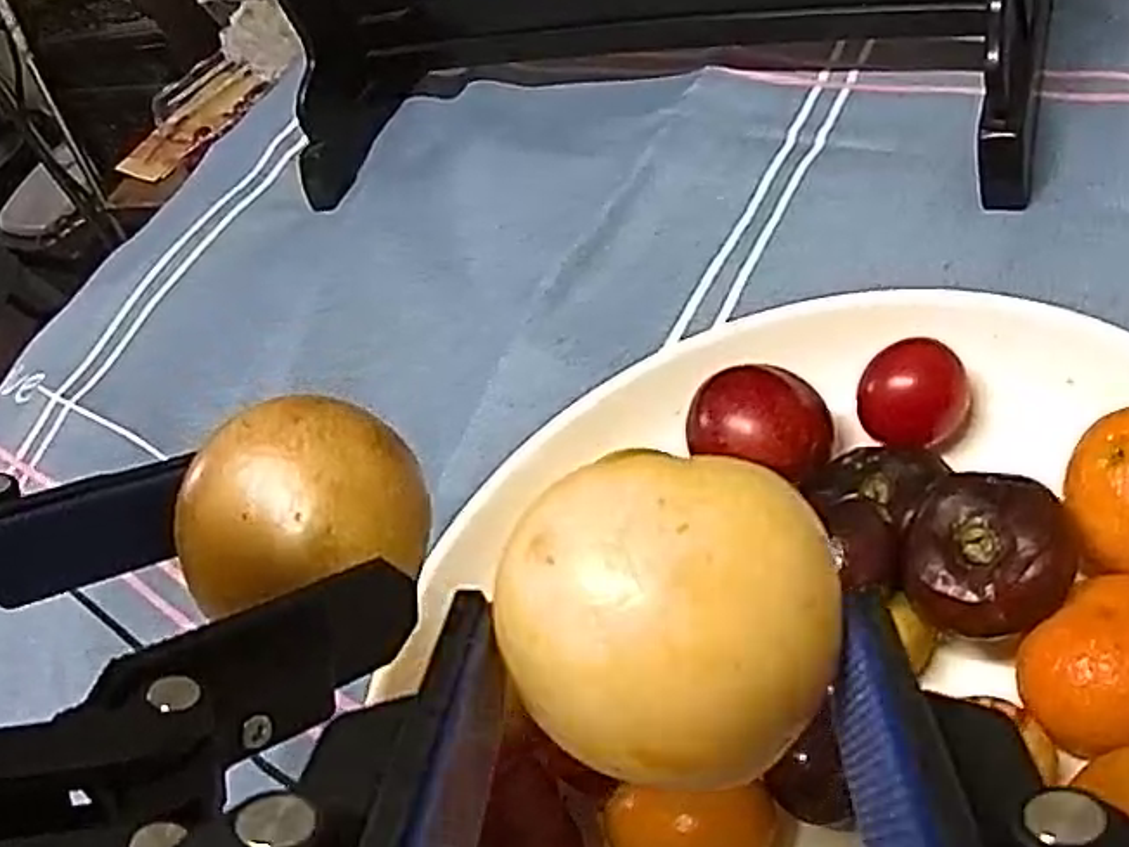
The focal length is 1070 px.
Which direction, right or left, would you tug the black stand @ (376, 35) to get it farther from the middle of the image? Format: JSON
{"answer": "left"}
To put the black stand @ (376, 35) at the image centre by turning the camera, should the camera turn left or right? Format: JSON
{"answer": "left"}
